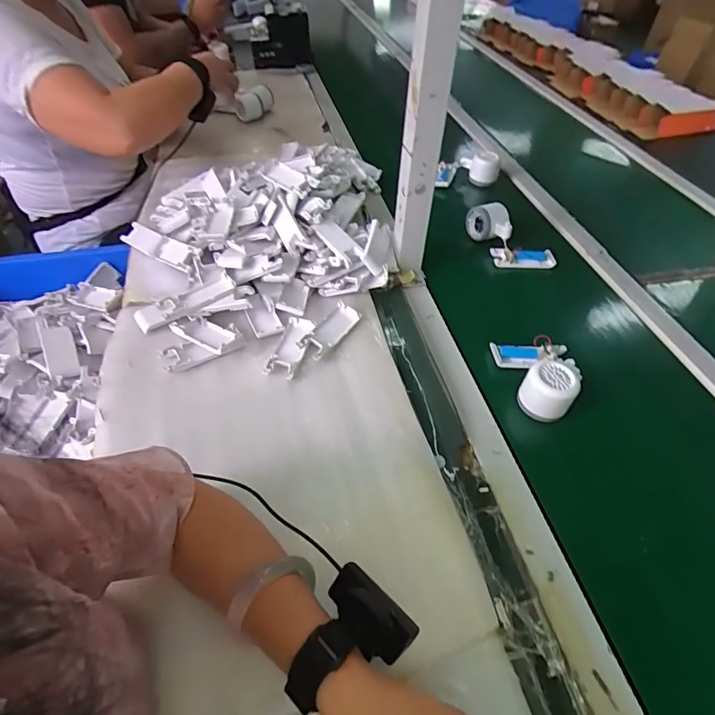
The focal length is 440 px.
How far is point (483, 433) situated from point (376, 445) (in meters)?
0.13

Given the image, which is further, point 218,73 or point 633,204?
point 633,204

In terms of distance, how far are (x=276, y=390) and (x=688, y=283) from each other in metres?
0.70

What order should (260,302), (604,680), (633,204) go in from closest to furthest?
(604,680) < (260,302) < (633,204)

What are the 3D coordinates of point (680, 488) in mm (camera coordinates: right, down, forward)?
(517, 209, 701)

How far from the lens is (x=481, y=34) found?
5.499ft

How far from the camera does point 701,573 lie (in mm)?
651

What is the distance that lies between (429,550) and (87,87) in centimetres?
76.9

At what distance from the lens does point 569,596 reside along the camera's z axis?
397 mm

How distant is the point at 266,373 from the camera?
1.790ft

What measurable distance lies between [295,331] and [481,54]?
168.5cm

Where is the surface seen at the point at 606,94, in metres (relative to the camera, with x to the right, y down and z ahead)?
(0.701, -0.739, 1.232)

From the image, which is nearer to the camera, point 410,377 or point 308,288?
point 410,377

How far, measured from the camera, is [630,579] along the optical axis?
703mm

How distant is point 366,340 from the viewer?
584 millimetres

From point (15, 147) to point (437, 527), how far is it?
92.7cm

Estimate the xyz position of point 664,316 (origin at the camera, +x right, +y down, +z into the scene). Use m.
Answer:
(0.495, -0.065, 0.706)

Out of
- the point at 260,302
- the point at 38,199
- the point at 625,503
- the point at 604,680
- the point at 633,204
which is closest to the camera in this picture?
the point at 604,680

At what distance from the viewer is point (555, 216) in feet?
2.77

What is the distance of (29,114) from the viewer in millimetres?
669

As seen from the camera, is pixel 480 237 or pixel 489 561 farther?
pixel 480 237

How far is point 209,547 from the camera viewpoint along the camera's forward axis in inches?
14.14

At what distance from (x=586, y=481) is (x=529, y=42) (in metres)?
1.52
